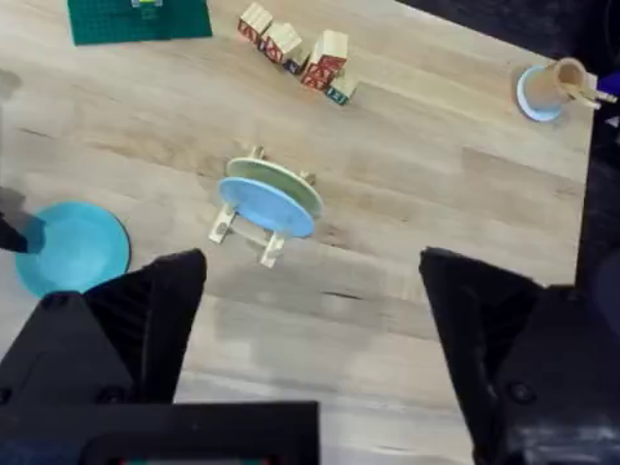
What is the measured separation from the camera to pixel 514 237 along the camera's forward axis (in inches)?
26.11

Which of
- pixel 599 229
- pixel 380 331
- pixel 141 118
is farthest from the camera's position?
pixel 599 229

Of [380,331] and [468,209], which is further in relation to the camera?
[468,209]

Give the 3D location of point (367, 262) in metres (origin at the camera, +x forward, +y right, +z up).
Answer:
(0.607, 0.074, -0.039)

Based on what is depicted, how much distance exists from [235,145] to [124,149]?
0.13m

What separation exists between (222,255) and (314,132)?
0.20 metres

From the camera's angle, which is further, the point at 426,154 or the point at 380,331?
the point at 426,154

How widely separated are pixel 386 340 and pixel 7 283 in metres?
0.44

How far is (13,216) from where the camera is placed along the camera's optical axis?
1.696 ft

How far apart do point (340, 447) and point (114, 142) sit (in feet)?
1.48

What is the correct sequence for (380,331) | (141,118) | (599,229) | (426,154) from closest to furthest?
1. (141,118)
2. (380,331)
3. (426,154)
4. (599,229)

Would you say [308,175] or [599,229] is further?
[599,229]

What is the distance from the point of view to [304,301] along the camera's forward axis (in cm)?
58.2

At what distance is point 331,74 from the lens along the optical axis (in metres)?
0.57

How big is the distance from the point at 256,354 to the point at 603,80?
5.566 feet

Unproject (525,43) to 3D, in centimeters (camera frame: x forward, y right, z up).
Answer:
(183.8, 84.2, 74.3)

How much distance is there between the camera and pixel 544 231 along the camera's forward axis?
67.6 centimetres

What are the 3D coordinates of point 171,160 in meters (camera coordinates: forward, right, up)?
(0.563, -0.166, 0.086)

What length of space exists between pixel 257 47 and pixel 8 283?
401 millimetres

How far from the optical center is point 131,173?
1.807 feet

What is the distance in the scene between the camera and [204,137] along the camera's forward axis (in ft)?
1.89

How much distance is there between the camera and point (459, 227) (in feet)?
2.11

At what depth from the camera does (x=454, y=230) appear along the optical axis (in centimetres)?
64.1
